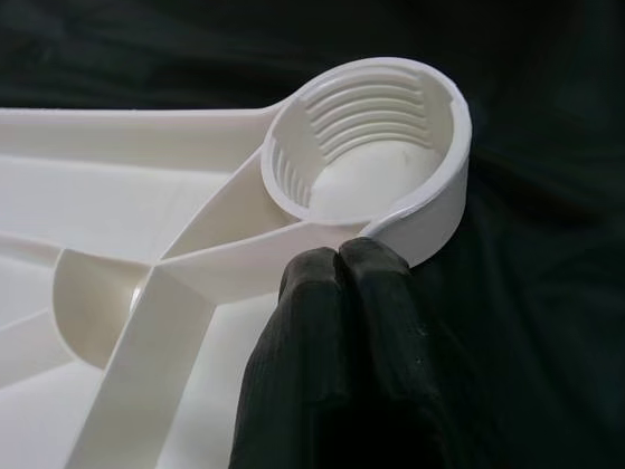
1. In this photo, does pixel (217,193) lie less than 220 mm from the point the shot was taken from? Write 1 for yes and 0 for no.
1
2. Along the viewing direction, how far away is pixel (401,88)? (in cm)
Roughly 11.2 cm.
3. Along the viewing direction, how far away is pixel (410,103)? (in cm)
Roughly 11.4 cm.
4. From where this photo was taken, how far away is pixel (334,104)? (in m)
Roughly 0.118 m.
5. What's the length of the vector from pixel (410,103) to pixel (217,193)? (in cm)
Roughly 5.5 cm.
